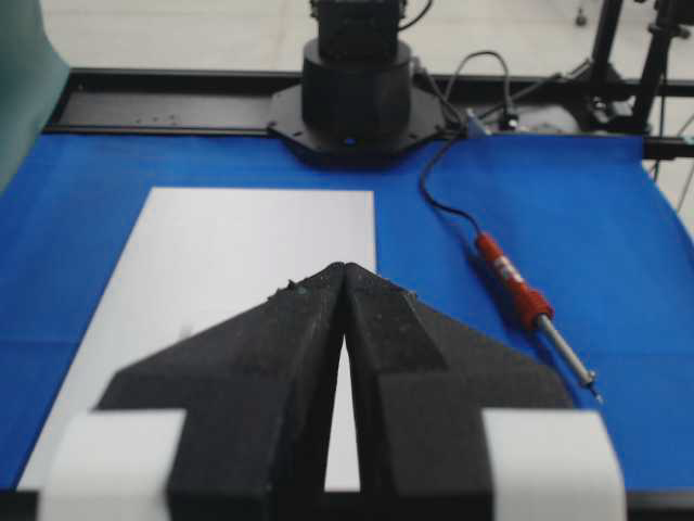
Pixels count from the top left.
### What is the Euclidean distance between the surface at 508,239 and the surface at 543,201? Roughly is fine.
83 millimetres

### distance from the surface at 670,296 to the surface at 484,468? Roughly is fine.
535 millimetres

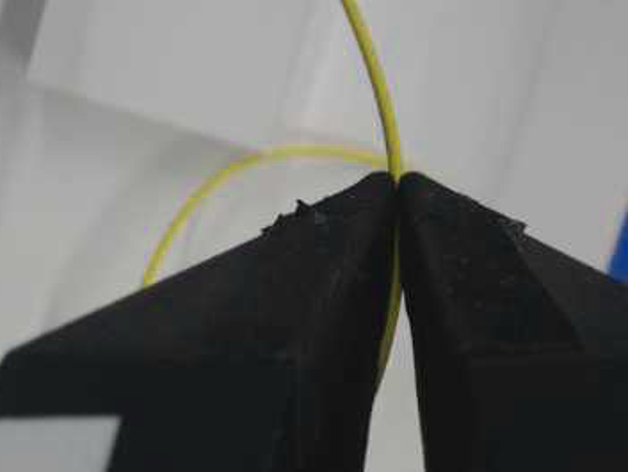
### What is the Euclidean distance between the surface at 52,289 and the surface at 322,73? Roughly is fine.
81 millimetres

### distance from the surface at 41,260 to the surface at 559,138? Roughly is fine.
125 millimetres

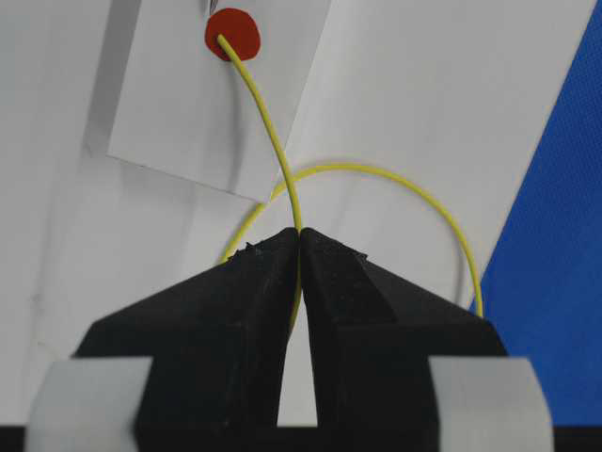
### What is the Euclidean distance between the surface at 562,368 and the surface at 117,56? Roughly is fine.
217 millimetres

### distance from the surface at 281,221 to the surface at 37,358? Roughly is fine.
109 millimetres

